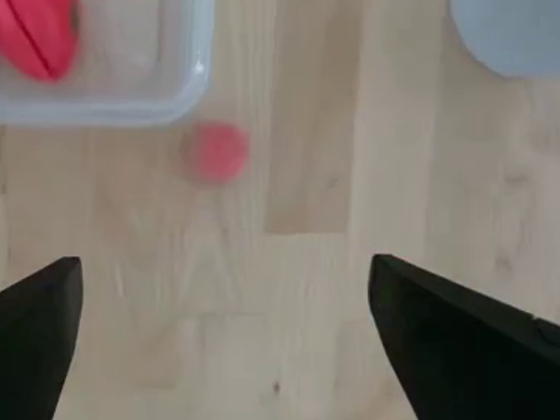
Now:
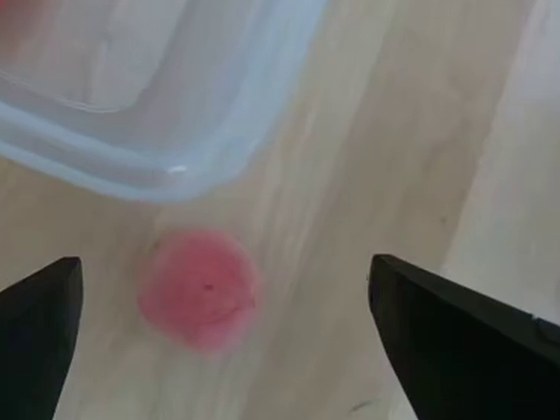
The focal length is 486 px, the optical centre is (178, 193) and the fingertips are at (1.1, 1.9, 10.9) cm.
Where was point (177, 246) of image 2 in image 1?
[195, 137]
